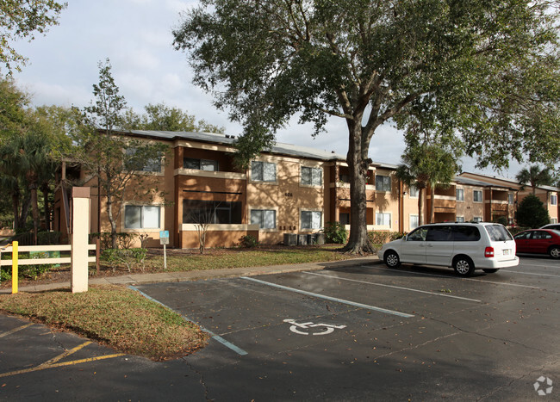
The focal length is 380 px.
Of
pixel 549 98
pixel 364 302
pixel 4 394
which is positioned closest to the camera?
pixel 4 394

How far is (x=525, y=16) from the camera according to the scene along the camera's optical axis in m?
15.1

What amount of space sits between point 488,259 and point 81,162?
47.9 ft

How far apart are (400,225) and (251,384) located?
99.9 feet

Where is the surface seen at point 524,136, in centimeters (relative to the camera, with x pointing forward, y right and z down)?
(1766, 1127, -298)

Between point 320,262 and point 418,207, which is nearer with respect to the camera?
point 320,262

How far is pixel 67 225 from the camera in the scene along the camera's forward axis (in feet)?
68.0

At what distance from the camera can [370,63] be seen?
50.8ft

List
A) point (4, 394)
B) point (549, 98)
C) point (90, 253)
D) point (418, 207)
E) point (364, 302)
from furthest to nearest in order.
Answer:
point (418, 207), point (549, 98), point (90, 253), point (364, 302), point (4, 394)

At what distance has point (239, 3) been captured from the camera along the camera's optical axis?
672 inches

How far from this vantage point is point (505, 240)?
12.6 meters

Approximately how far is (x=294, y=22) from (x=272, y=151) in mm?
9142

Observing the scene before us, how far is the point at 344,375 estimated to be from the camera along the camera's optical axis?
4727mm

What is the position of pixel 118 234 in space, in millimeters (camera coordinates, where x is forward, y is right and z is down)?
(18062, -7623, 1586)

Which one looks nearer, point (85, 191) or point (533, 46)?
point (85, 191)

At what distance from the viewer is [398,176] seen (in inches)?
1237

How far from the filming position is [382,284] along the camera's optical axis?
11445mm

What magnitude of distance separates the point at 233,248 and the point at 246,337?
1580cm

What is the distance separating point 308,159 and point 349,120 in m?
7.60

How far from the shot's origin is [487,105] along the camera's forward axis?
1766 cm

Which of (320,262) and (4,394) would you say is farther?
(320,262)

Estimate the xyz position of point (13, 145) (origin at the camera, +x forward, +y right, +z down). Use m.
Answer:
(19.48, -13.57, -2.81)

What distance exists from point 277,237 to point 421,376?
69.6ft
